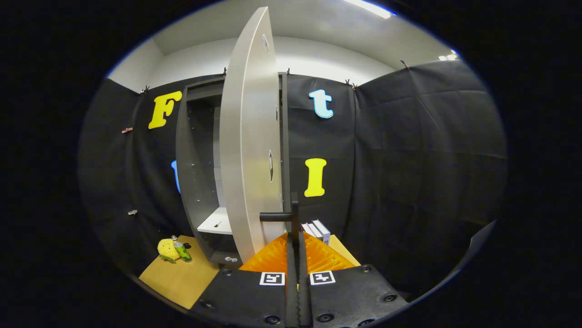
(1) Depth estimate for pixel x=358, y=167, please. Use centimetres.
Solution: 119.0 centimetres
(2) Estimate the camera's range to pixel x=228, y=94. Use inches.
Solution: 3.7 inches
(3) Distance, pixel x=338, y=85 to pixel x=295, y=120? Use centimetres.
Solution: 60.5 centimetres
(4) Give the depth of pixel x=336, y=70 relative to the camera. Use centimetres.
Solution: 109.6 centimetres
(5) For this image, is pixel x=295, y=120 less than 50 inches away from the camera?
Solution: yes
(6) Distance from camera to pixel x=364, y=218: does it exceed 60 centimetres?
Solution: yes
